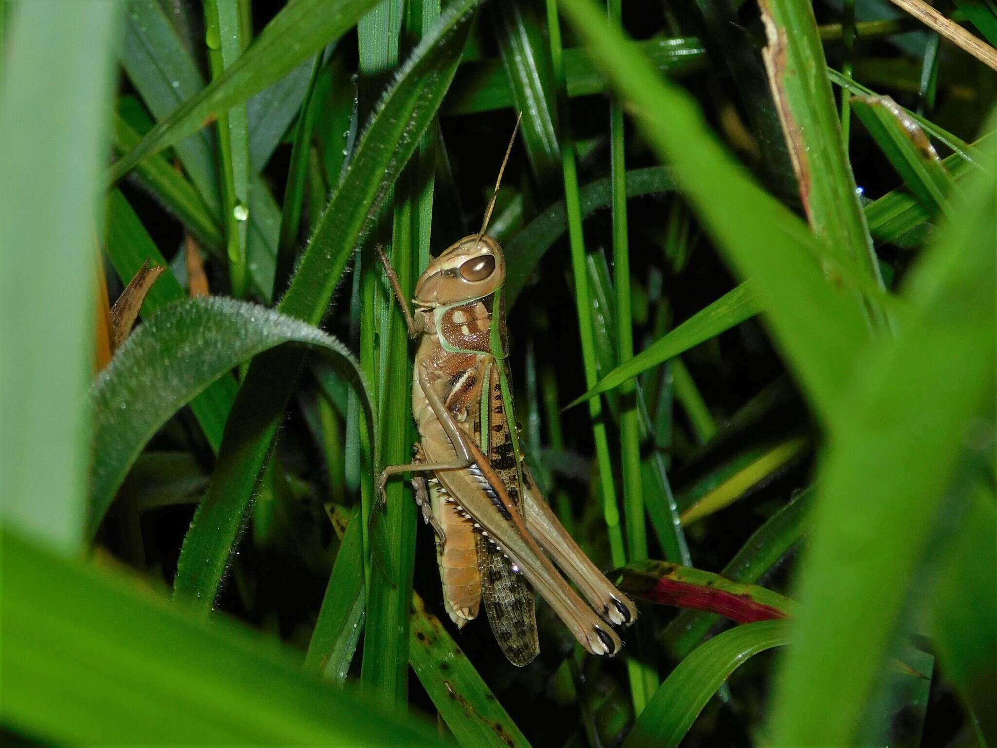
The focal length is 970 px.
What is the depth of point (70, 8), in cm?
8.8
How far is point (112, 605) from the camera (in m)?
0.08
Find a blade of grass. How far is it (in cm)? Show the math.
Position in the image: (181, 376)
Edge pixels: (94, 436), (281, 314)
Size in pixels = √((281 − 94)² + (436 − 314)²) = 223 px
Actual size ≈ 2.6 cm
Depth = focal length × actual size / size in pixels = 970 × 2.6 / 223 = 11.3 cm
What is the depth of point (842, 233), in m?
0.12
